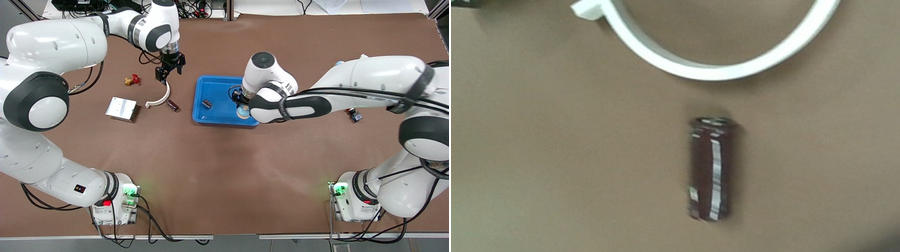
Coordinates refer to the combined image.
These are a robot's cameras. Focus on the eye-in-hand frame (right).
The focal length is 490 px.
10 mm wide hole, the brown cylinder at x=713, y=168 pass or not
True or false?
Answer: False
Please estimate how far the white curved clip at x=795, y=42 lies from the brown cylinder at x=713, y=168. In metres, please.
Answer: 0.093 m
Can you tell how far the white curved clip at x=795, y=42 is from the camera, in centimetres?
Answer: 27.4 cm
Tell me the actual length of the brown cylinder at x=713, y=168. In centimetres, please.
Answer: 6.5 cm
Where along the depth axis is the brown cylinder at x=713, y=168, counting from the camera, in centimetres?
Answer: 30.1 cm
